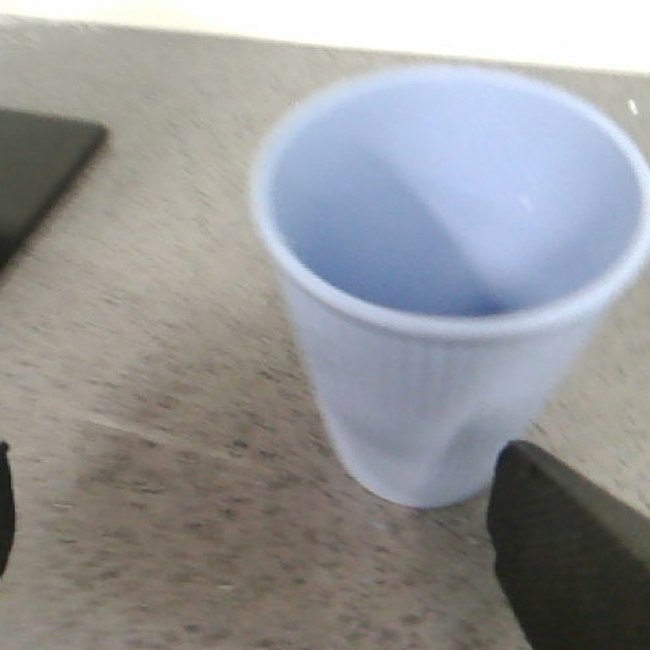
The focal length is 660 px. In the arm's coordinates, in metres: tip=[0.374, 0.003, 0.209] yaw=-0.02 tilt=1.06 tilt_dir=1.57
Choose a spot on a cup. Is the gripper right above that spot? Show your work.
Cup: at (457, 217)
Going straight down, the gripper lands at: (287, 639)
Error right in the picture ≈ 0.053 m
Error up in the picture ≈ 0.090 m
Picture right, in the arm's axes = (cos(yaw), sin(yaw)) = (cos(-0.02), sin(-0.02)) = (1.000, -0.020)
Picture up, in the arm's axes = (-sin(yaw), cos(yaw)) = (0.020, 1.000)
Move = error right × picture right + error up × picture up = 0.053 × (1.000, -0.020) + 0.090 × (0.020, 1.000) = (0.055, 0.089) m
Target = tip + move = (0.374, 0.003) + (0.055, 0.089) = (0.429, 0.092) m
Distance to move = √(0.055² + 0.089²) = 0.105 m
Lined up (within 0.02 m)? 0.105 ≥ 0.02, so no
